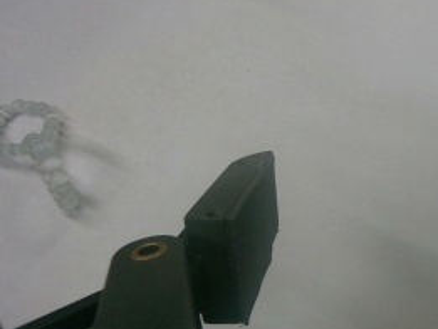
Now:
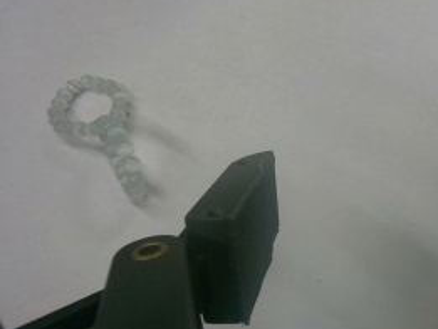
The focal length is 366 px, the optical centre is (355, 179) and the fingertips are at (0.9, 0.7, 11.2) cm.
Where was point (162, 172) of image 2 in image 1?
[95, 184]
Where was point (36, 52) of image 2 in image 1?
out of view
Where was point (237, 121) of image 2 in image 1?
[169, 132]
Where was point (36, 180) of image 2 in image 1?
out of view
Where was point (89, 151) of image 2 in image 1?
[23, 171]
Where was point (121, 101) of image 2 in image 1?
[54, 121]
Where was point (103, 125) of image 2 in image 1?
[29, 142]
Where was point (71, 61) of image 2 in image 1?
[4, 87]
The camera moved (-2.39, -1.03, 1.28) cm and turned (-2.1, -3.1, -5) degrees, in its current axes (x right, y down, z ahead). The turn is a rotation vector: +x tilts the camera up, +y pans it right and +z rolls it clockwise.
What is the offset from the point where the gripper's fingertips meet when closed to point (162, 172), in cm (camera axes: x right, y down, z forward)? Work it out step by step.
Same point in image 1: (95, 184)
Lens distortion: small
Corrected for the turn = (95, 184) rotated by (2.1, 3.1, 5) degrees = (124, 150)
Shift in x = 124 - 162 = -38 px
Pixels from centre = 124 - 355 = -231 px
Depth = (focal length * move right - pixels from centre * move ahead) / shift = (366 * (-2.39) - (-231) * 1.28) / (-38) = (-874.74 - (-295.68)) / (-38) = -579.06 / (-38) = 15.2 cm
Right of the camera = (x - centre x) * depth / focal length = (162 - 355) * 15.2 / 366 = -8.0 cm
Down from the camera = (y - centre y) * depth / focal length = (172 - 179) * 15.2 / 366 = -0.3 cm
Offset = (right, down, depth) - fingertips = (-8.0, -0.3, 15.2) - (0.9, 0.7, 11.2) = (-8.9, -1.0, 4.0) cm
Would the fingertips close on that exact spot? no
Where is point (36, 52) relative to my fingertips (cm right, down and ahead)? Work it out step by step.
Same point in image 1: out of view, so can't triangulate
Estimated depth ~ 17.9 cm
Right of the camera ~ -15.8 cm
Down from the camera ~ -6.2 cm
Offset = (right, down, depth) - fingertips = (-15.8, -6.2, 17.9) - (0.9, 0.7, 11.2) = (-16.7, -6.9, 6.7) cm
Would the fingertips close on that exact spot? no
